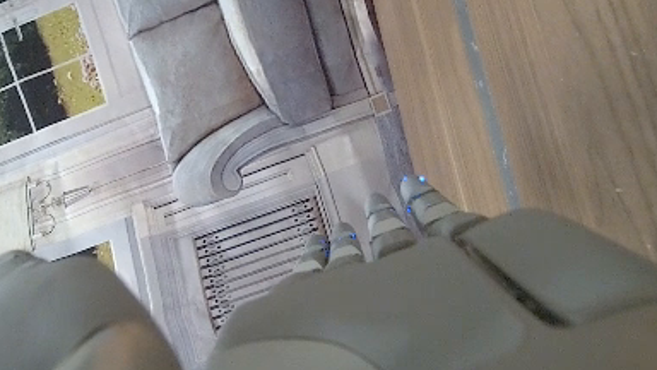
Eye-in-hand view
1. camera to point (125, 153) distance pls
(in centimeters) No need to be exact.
Approximately 55 centimeters
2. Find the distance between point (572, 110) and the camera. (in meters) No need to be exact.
Approximately 0.19 meters
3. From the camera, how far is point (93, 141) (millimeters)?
Approximately 551 millimeters
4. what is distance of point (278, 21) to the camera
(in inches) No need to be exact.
Approximately 21 inches
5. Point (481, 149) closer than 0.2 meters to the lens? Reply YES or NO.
NO
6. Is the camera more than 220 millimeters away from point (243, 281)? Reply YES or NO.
YES
